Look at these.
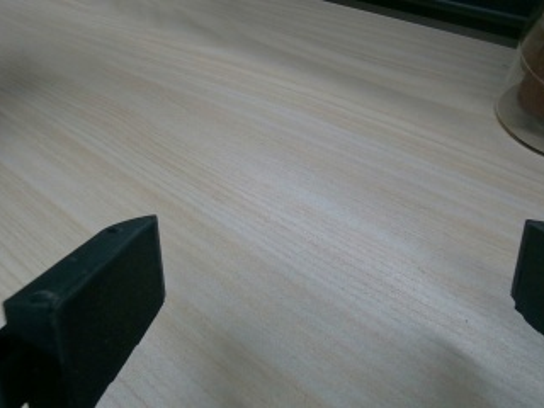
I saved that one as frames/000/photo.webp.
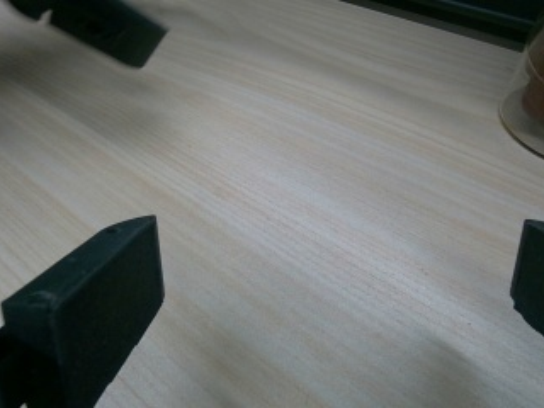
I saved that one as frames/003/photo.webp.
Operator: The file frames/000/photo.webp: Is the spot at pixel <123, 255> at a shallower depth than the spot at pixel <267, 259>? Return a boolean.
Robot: True
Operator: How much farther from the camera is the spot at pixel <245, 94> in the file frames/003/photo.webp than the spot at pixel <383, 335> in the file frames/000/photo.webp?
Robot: 3.2 inches
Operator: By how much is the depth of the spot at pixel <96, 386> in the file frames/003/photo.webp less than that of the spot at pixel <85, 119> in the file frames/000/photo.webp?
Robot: 5.1 inches
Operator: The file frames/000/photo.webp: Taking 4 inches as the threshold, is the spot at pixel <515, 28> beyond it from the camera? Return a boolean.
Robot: True
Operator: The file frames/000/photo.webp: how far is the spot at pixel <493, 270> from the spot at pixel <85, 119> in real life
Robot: 7.7 inches
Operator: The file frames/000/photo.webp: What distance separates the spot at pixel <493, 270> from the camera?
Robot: 4.7 inches
